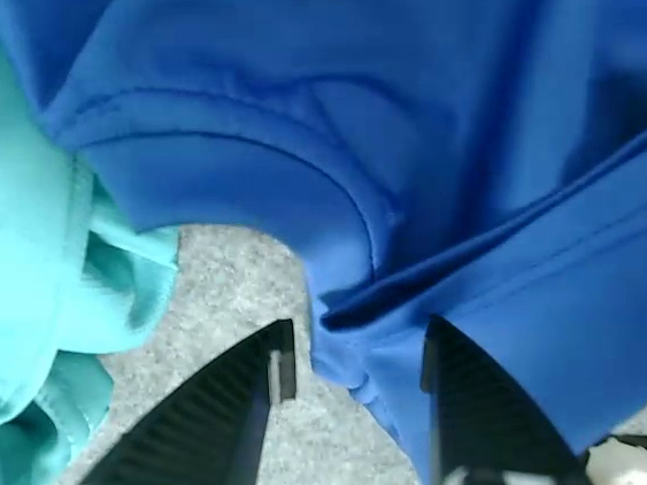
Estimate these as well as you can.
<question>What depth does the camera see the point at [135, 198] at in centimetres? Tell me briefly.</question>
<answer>Relative to the camera, the point at [135, 198] sits at a depth of 10.7 cm.</answer>
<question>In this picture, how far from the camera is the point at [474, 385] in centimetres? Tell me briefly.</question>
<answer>The camera is separated from the point at [474, 385] by 10.2 cm.</answer>
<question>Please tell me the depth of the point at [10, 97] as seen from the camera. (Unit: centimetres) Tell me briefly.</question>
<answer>Along the camera's viewing axis, the point at [10, 97] is 9.6 cm out.</answer>
